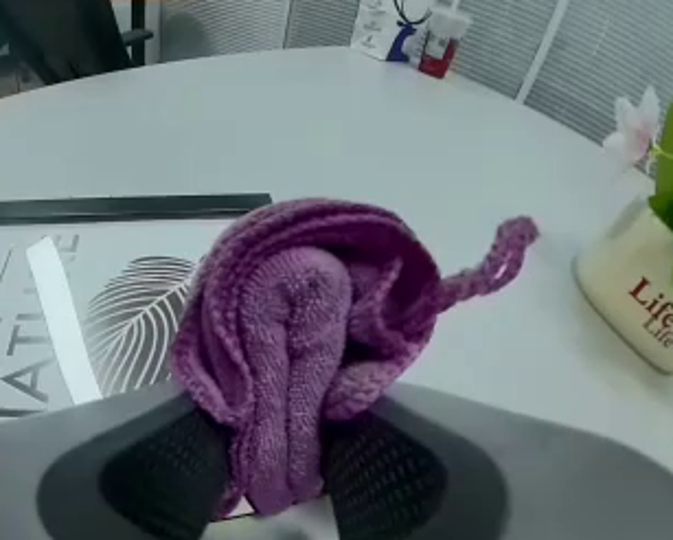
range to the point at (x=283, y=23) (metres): 1.38
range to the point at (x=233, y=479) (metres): 0.09
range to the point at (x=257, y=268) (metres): 0.08
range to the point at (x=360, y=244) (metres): 0.09
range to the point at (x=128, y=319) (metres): 0.12
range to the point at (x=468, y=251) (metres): 0.23
